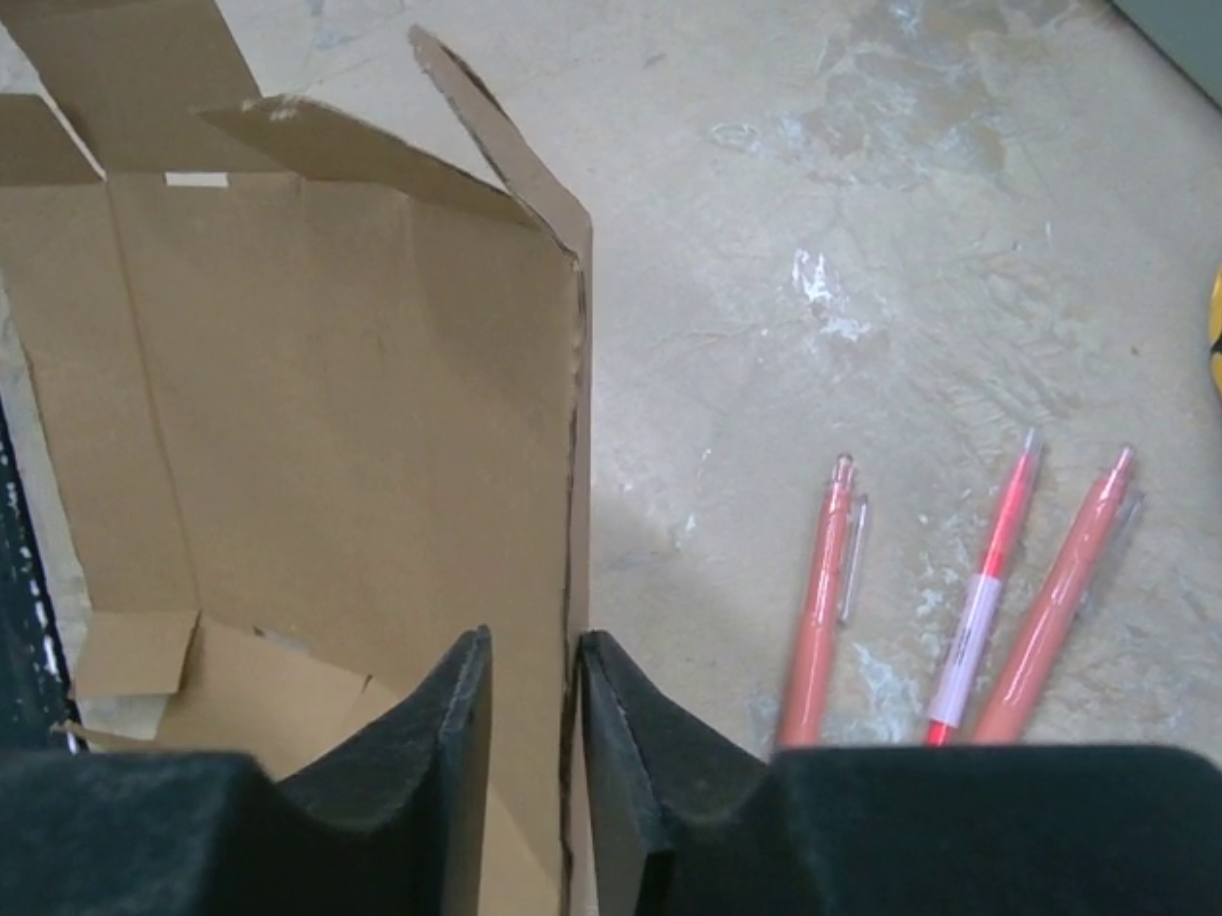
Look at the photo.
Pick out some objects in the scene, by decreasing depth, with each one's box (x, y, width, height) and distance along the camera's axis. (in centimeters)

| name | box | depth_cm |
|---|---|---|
| pink pen | [777, 455, 91, 294] | 28.3 |
| pink pen | [972, 445, 169, 299] | 26.1 |
| pink pen | [926, 430, 116, 316] | 25.9 |

